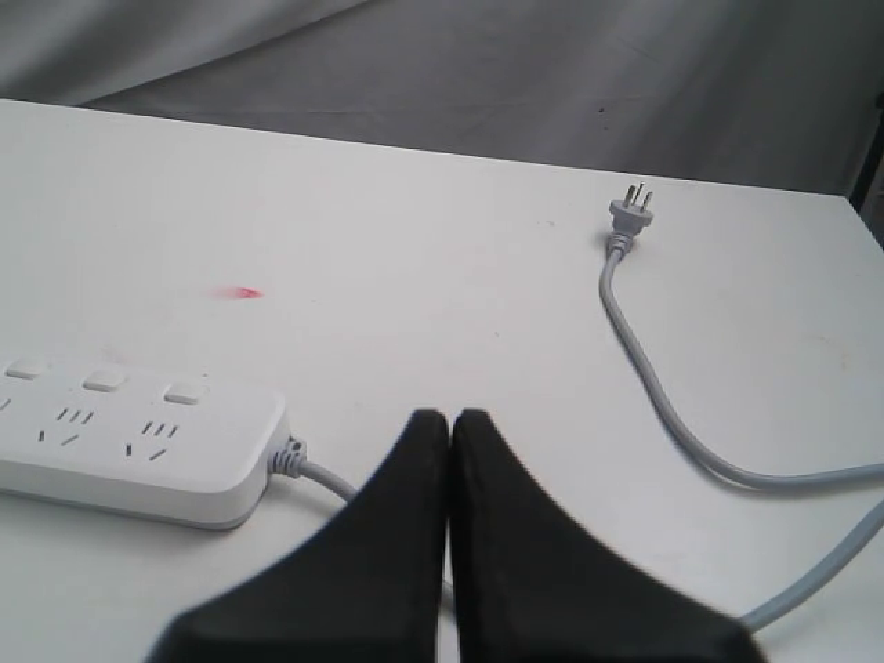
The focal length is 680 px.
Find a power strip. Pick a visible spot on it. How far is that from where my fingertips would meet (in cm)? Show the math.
Where the fingertips would meet: at (449, 494), depth ≈ 12.0 cm
Power strip: at (102, 435), depth ≈ 30.3 cm
Ahead = object depth - fingertip depth = 30.3 - 12.0 = 18.3 cm
Right of the fingertips ≈ -15.1 cm
Down from the fingertips ≈ 2.5 cm
Straight-line distance = sqrt(ahead^2 + right^2 + down^2) = sqrt(18.3^2 + (-15.1)^2 + 2.5^2) = 23.9 cm
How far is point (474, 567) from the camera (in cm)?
7.3
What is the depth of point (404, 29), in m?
1.122
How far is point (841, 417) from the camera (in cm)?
39.1
